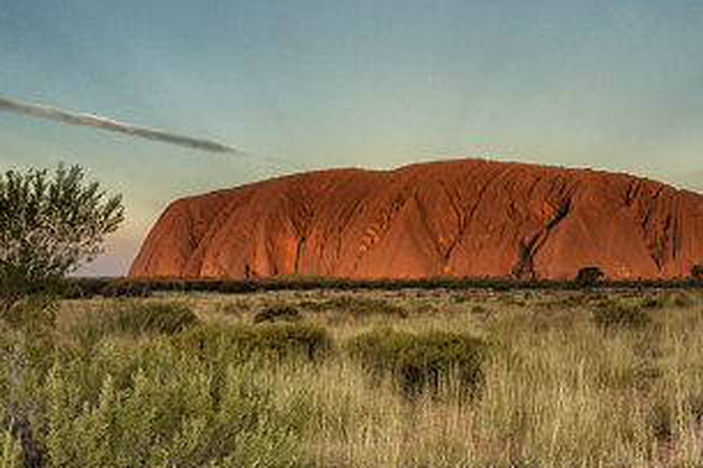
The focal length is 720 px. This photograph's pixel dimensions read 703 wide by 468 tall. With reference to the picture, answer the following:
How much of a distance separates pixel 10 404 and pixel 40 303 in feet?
19.3

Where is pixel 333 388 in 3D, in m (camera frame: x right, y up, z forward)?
(-0.20, -1.66, 7.56)

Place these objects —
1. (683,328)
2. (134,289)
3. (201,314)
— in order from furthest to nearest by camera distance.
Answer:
(134,289)
(201,314)
(683,328)

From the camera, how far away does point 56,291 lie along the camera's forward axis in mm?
9151

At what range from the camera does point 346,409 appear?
23.7 ft

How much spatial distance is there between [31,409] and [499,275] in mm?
77181

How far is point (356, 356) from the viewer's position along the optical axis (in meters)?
10.5

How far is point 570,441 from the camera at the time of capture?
18.9 feet

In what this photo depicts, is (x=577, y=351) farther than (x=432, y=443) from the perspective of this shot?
Yes

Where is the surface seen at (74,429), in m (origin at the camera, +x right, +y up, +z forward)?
(-1.33, -0.94, 3.37)

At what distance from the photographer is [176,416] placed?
412 cm

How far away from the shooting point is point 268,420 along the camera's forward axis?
456 cm

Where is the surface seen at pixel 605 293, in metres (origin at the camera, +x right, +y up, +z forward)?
(13.63, -3.36, 38.97)

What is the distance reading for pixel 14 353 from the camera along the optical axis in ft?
15.0

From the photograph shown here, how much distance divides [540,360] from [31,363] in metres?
7.09

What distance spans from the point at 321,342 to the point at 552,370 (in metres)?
4.24

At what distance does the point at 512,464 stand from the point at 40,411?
3.47 m

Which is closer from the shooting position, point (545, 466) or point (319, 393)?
point (545, 466)

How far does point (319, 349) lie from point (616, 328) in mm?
8295

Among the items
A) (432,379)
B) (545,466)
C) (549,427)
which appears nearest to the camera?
(545,466)

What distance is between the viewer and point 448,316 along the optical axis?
21.3 metres

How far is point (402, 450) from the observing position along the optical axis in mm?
5774

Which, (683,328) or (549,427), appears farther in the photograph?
(683,328)
